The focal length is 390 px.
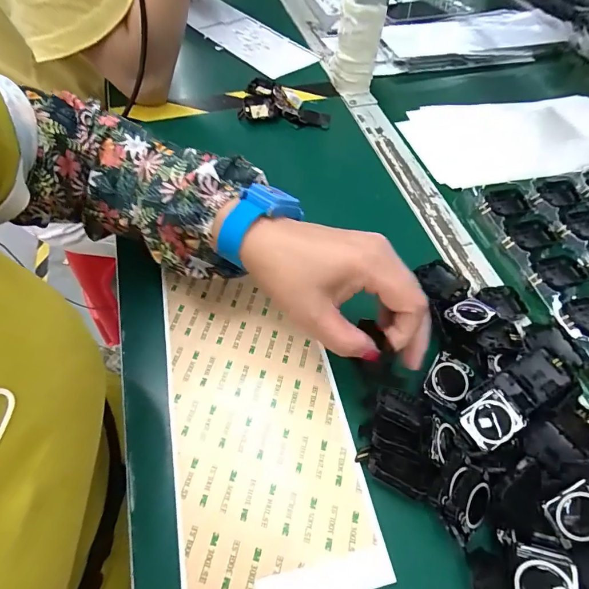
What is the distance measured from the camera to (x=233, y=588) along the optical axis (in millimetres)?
230

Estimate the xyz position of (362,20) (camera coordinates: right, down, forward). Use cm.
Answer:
(8.1, -32.4, 45.8)

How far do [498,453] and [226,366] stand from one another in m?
0.203

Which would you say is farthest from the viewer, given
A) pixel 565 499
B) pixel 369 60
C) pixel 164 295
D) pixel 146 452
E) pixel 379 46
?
pixel 379 46

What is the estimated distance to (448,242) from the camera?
1.268 feet

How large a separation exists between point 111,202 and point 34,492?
0.635 ft

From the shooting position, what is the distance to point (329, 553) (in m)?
0.240

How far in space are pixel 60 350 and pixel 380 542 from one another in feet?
0.726

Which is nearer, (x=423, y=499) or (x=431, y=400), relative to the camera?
(x=423, y=499)

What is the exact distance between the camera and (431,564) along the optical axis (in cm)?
24.4

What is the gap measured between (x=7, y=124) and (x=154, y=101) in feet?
0.971

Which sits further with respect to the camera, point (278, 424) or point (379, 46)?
point (379, 46)

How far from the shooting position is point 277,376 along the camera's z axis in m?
0.302

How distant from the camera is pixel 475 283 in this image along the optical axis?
14.14 inches

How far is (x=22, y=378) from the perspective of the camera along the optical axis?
177 millimetres

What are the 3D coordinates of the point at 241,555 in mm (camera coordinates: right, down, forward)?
(-33, 161, 239)

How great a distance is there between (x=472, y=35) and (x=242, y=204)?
597mm

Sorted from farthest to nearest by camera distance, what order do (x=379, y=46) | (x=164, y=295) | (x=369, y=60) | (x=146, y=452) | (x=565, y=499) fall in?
(x=379, y=46) > (x=369, y=60) > (x=164, y=295) > (x=146, y=452) > (x=565, y=499)

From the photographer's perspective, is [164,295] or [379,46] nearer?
[164,295]

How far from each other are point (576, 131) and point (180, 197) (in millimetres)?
573

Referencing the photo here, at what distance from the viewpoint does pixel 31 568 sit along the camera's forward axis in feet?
0.535

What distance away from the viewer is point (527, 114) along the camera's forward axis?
541 millimetres

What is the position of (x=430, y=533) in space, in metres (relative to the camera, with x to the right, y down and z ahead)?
(0.088, 0.155, 0.252)
